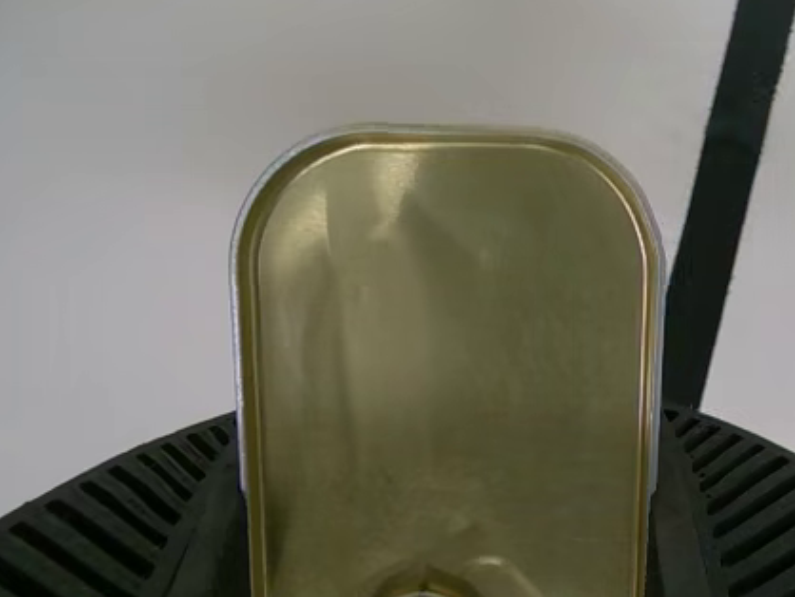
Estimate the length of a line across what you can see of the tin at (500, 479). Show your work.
True size: about 5.2 cm
Edge pixels: (242, 479), (651, 479)
Apparent size = 651 - 242 = 409 px
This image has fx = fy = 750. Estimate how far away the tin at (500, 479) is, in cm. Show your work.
Distance = focal length * true size / apparent size = 750 * 5.2 / 409 = 9.5 cm
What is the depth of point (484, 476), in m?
0.094
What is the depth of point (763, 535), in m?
0.086
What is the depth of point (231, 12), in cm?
22.7
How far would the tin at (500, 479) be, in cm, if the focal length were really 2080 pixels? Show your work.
Distance = focal length * true size / apparent size = 2080 * 5.2 / 409 = 26.4 cm
